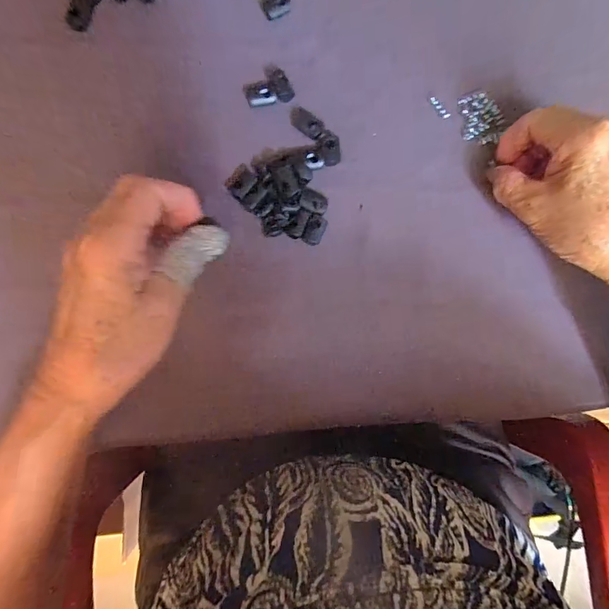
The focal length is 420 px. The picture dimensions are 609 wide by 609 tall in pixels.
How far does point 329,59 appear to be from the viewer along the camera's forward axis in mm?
323

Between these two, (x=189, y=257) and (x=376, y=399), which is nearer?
(x=189, y=257)

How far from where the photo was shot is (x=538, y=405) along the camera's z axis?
316mm

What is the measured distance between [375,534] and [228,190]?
25.0cm

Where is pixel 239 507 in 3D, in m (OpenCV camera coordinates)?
(-0.048, 0.150, 0.310)

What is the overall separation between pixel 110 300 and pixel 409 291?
0.206 metres

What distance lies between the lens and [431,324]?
0.321 meters

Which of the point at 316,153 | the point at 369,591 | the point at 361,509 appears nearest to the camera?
the point at 369,591

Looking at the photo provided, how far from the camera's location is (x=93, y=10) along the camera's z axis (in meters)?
0.316

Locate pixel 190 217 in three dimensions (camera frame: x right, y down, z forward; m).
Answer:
(-0.066, -0.051, 0.250)

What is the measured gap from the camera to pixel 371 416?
312 millimetres

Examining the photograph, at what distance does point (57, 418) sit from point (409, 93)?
318 mm

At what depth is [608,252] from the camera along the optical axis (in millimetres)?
243

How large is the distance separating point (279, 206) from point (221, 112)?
0.085 metres

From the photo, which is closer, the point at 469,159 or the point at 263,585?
the point at 263,585

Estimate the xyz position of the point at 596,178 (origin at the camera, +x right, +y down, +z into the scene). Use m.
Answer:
(0.170, -0.073, 0.244)

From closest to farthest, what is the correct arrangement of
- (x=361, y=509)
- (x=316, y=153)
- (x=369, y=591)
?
1. (x=369, y=591)
2. (x=361, y=509)
3. (x=316, y=153)

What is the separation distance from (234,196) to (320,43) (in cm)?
13.8

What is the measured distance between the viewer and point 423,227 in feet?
1.041

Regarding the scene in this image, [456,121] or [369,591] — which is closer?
[369,591]

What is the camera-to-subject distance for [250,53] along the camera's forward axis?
1.042ft

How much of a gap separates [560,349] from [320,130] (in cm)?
24.4

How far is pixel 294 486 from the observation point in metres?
0.309
